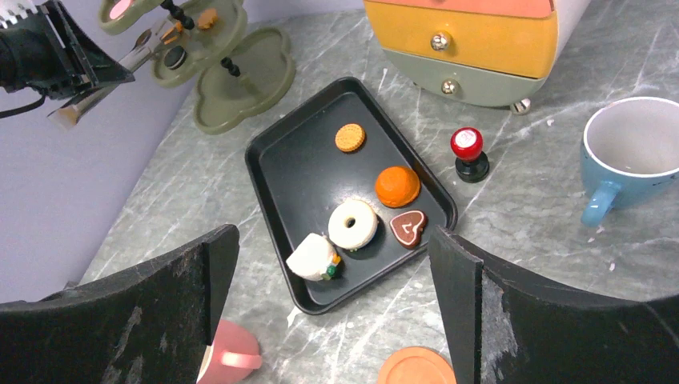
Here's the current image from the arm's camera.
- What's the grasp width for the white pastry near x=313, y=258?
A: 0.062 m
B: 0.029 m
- A
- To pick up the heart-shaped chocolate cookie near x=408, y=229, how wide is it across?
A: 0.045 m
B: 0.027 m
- A
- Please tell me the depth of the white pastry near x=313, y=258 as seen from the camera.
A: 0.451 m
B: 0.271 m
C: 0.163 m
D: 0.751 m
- A
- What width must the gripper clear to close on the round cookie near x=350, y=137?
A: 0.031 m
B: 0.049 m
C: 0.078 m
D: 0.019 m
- B
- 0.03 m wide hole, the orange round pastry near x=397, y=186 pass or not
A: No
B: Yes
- A
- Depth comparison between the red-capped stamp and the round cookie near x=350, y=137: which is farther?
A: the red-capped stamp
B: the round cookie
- B
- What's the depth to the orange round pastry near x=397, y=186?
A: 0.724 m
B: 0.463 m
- B
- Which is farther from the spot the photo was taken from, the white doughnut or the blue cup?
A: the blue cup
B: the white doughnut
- B
